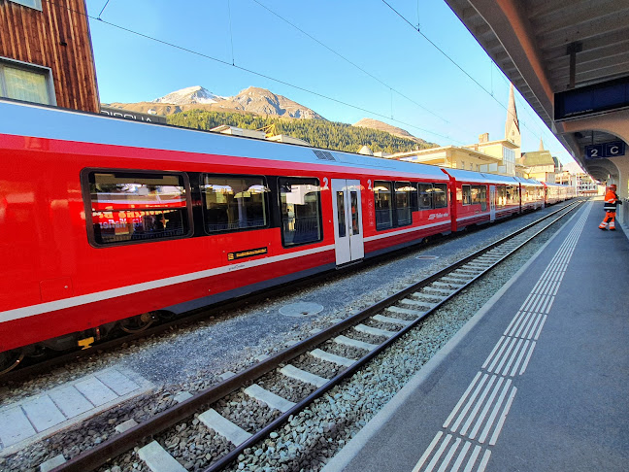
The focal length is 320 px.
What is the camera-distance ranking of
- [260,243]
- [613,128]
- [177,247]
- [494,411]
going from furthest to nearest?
[613,128]
[260,243]
[177,247]
[494,411]

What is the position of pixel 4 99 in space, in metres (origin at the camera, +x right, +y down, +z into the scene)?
(-3.79, -1.67, 3.87)

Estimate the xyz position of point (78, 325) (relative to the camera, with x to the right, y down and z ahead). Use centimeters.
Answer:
(-302, 115, 404)

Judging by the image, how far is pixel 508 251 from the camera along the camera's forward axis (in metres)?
10.3

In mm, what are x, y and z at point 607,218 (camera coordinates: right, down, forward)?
(12847, -788, 13898)

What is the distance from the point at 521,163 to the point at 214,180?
78.7 metres

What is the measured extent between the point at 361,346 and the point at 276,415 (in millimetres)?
1649

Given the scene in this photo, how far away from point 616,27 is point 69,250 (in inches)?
425

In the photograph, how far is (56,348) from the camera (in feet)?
13.2

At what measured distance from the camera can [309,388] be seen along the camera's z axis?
345cm

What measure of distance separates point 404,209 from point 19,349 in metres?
9.75

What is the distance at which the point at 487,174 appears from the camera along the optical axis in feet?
63.3

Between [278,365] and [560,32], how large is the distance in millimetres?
9163

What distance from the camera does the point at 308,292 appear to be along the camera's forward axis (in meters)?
7.04

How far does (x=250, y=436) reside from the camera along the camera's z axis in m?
2.69

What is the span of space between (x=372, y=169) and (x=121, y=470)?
28.0 feet

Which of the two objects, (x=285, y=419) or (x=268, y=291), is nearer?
(x=285, y=419)

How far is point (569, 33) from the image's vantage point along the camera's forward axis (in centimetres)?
712

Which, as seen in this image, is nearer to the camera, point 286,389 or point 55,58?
point 286,389

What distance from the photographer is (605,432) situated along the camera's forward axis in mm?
2520

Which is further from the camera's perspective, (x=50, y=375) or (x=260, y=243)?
(x=260, y=243)

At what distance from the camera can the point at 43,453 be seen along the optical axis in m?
2.67

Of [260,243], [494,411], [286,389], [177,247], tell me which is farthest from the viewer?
[260,243]
